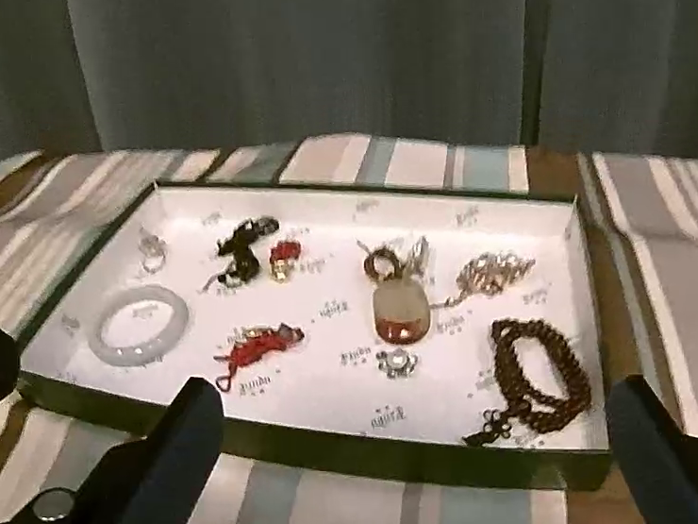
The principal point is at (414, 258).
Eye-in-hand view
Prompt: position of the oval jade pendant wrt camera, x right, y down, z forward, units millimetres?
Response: (-8, 44, 336)

